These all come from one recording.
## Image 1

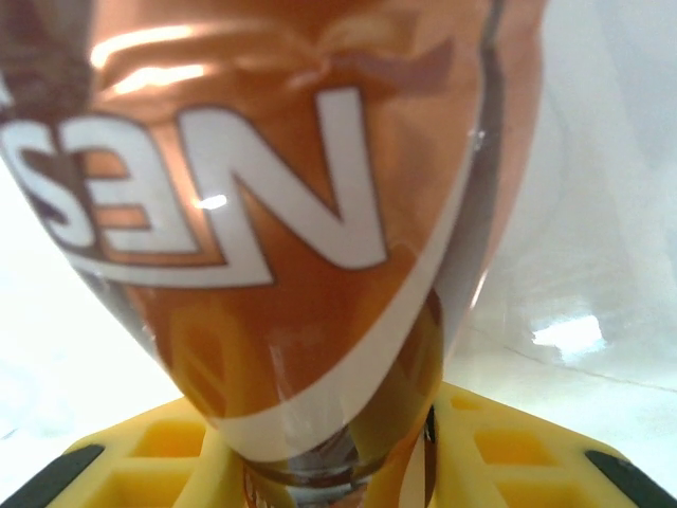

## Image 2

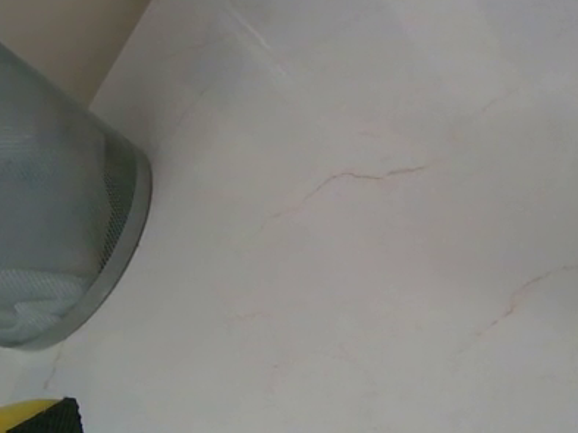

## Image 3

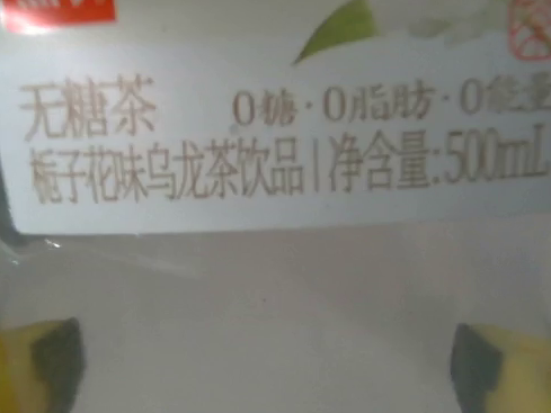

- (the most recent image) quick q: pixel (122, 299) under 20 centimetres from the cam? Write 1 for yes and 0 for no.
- 0
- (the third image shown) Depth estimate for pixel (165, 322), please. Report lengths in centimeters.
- 32.9 centimetres.
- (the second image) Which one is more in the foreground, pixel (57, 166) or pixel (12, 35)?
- Pixel (57, 166).
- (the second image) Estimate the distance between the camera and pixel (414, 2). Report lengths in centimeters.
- 41.8 centimetres.
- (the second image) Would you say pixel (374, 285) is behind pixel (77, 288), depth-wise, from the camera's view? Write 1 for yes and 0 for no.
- 0
